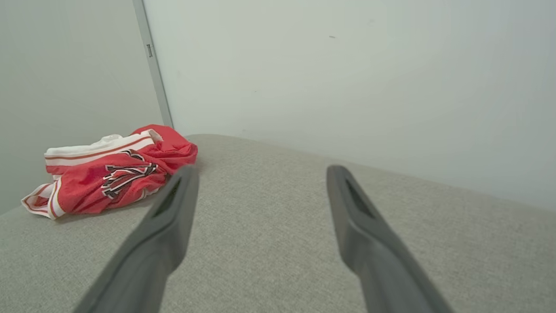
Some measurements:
* **max dimension of the garment seen at 107,173:** 9 in
